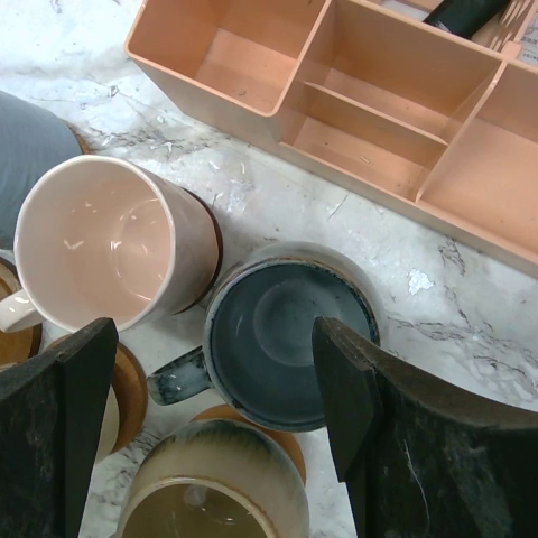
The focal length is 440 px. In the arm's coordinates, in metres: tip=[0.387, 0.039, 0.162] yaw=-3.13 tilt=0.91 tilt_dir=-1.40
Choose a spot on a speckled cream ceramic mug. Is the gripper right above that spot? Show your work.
Speckled cream ceramic mug: at (218, 479)
Spot straight below the gripper: (258, 304)
Gap right in the image ≈ -0.012 m
Gap up in the image ≈ -0.078 m
Image right, in the arm's axes = (cos(yaw), sin(yaw)) = (cos(-3.13), sin(-3.13)) = (-1.000, -0.012)
Image up, in the arm's axes = (-sin(yaw), cos(yaw)) = (0.012, -1.000)
Move = gap right · image right + gap up · image up = -0.012 · (-1.000, -0.012) + (-0.078) · (0.012, -1.000) = (0.011, 0.078) m
Target = tip + move = (0.387, 0.039) + (0.011, 0.078) = (0.398, 0.117) m
Length of the move = √(0.011² + 0.078²) = 0.079 m
Lined up (within 0.02 m)? 0.079 ≥ 0.02, so no
